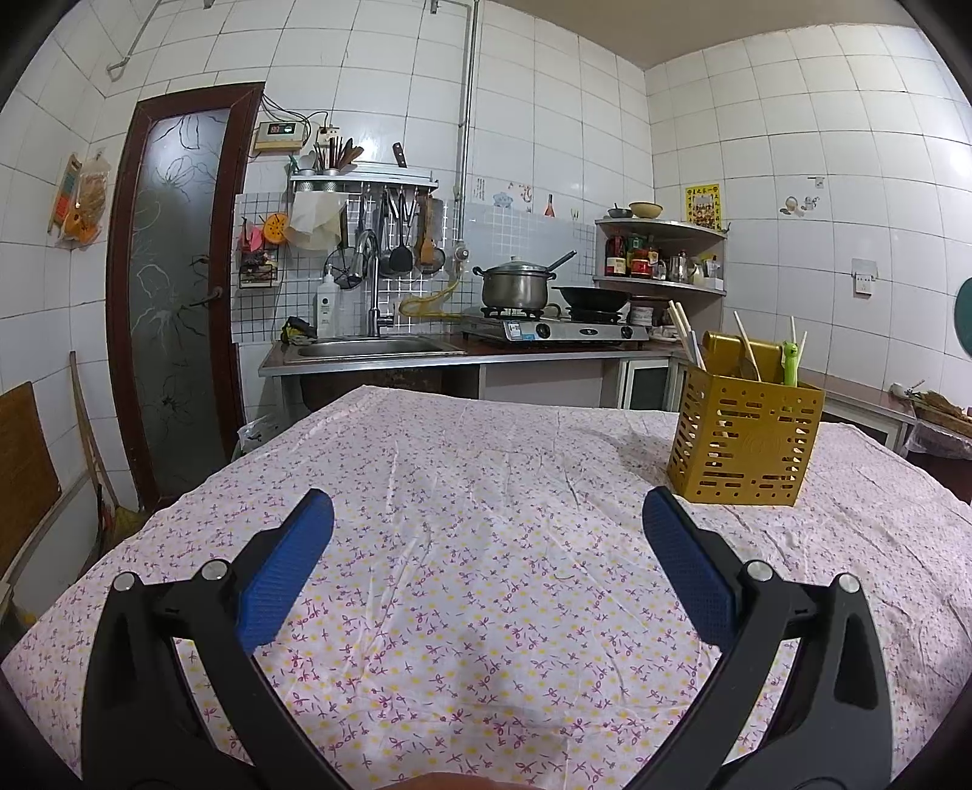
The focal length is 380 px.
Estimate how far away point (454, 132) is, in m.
1.418
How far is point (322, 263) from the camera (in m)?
1.327
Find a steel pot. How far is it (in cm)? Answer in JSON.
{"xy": [517, 284], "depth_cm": 129.9}
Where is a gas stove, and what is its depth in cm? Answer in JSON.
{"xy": [508, 327], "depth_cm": 118.1}
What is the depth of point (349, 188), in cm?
122.6
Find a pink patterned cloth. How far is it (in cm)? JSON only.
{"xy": [487, 615], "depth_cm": 19.3}
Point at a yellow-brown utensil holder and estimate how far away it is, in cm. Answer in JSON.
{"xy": [744, 437], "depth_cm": 30.2}
